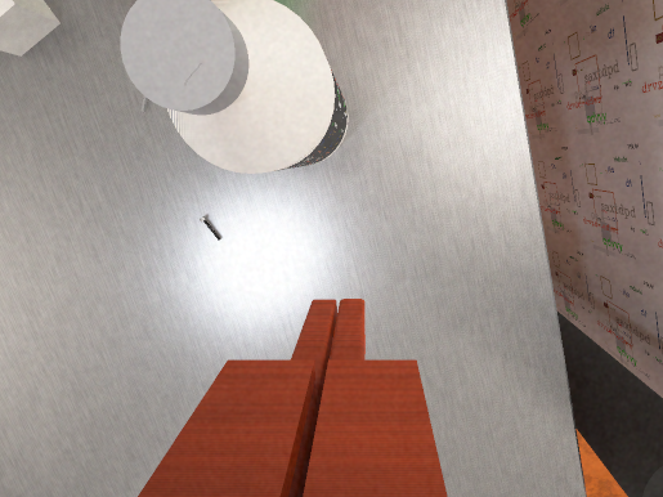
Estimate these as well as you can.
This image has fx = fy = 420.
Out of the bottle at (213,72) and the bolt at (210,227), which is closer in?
The bottle is the nearer one.
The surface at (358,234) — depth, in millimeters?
Approximately 327 mm.
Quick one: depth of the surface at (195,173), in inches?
The camera is 13 in from the surface at (195,173).
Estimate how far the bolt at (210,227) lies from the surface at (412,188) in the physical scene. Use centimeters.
Roughly 16 cm.
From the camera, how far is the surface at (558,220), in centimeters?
Close to 71 cm.
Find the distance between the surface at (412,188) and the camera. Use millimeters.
About 315 mm from the camera.
